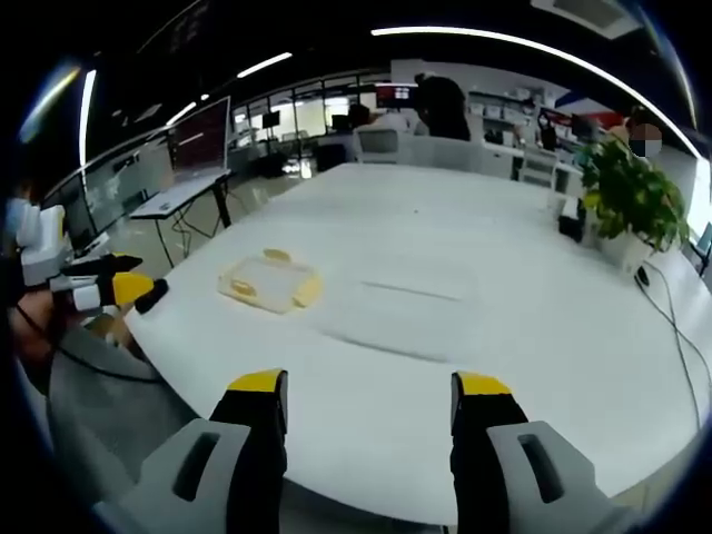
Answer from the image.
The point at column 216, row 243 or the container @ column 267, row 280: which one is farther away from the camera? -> point at column 216, row 243
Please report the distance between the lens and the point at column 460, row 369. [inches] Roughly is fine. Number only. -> 9
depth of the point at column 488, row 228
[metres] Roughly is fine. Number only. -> 0.50
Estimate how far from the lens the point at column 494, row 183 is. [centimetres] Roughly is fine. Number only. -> 84
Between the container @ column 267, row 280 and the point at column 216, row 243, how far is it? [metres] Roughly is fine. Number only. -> 0.28
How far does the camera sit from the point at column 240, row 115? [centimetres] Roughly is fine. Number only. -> 438
